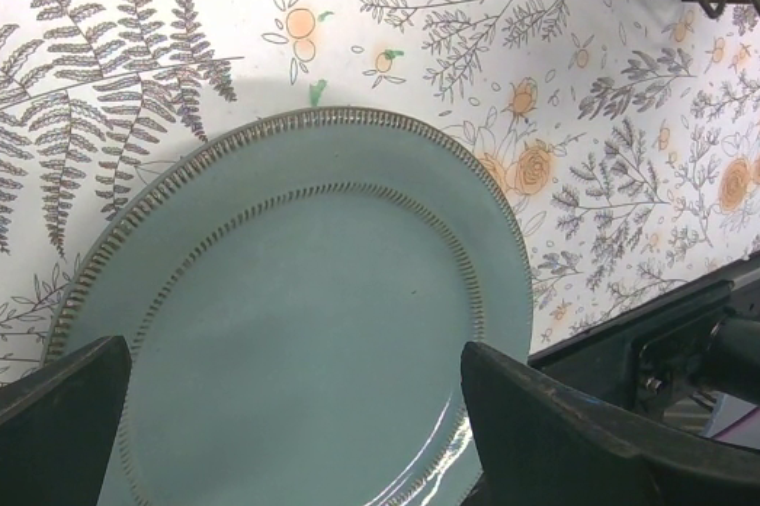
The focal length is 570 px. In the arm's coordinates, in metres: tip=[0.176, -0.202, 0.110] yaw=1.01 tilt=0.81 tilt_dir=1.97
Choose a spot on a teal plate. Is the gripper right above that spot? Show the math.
Teal plate: at (298, 284)
Where the gripper would land: (201, 298)
Error right in the picture: about 0.040 m
Error up in the picture: about 0.000 m
Picture right, in the arm's axes = (cos(yaw), sin(yaw)) = (cos(1.01), sin(1.01)) = (0.532, 0.847)
Picture up, in the arm's axes = (-sin(yaw), cos(yaw)) = (-0.847, 0.532)
Move = error right * picture right + error up * picture up = 0.040 * (0.532, 0.847) + 0.000 * (-0.847, 0.532) = (0.021, 0.034) m
New position = tip + move = (0.176, -0.202) + (0.021, 0.034) = (0.197, -0.168) m
Length of the move = sqrt(0.021^2 + 0.034^2) = 0.040 m
Lined up (within 0.02 m)? 0.040 >= 0.02, so no
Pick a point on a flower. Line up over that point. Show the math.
Flower: at (734, 185)
Where the gripper would land: (201, 298)
Error right in the picture: about 0.420 m
Error up in the picture: about 0.027 m
Picture right, in the arm's axes = (cos(yaw), sin(yaw)) = (cos(1.01), sin(1.01)) = (0.532, 0.847)
Picture up, in the arm's axes = (-sin(yaw), cos(yaw)) = (-0.847, 0.532)
Move = error right * picture right + error up * picture up = 0.420 * (0.532, 0.847) + 0.027 * (-0.847, 0.532) = (0.201, 0.370) m
New position = tip + move = (0.176, -0.202) + (0.201, 0.370) = (0.377, 0.168) m
Length of the move = sqrt(0.201^2 + 0.370^2) = 0.421 m
Lined up before moving (within 0.02 m)? 0.421 >= 0.02, so no
